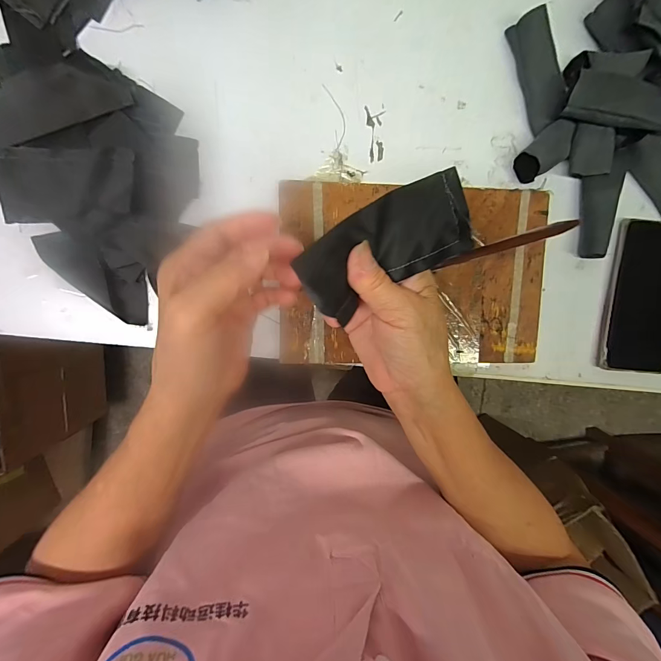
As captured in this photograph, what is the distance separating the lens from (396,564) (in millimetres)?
209

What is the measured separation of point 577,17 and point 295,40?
0.278 meters

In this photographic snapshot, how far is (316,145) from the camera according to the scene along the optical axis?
341 mm

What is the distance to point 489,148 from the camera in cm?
35.7

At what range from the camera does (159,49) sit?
0.324 meters

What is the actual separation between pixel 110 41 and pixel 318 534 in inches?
17.82

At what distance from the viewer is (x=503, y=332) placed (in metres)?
0.367

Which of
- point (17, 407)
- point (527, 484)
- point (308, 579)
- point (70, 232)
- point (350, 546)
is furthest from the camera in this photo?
point (17, 407)

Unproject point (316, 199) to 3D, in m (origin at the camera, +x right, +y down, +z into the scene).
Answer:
(-0.014, -0.127, 0.336)

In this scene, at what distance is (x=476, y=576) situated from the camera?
0.216 m

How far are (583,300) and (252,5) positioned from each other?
1.483ft

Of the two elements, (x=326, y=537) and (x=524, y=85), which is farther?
(x=524, y=85)

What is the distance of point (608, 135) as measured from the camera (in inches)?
12.86

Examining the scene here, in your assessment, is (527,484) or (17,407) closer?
(527,484)

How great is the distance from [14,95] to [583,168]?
526mm

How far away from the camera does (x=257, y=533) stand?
0.218m

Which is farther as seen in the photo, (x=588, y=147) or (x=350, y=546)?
(x=588, y=147)

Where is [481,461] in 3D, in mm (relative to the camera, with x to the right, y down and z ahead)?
(108, 94, 250)

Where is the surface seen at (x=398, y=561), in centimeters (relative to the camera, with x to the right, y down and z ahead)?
(4.2, 14.1, 21.2)

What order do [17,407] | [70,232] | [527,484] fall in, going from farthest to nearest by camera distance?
1. [17,407]
2. [70,232]
3. [527,484]

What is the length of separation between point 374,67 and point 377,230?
0.763 ft

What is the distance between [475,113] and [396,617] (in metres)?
0.422

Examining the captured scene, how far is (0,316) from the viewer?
0.335 meters
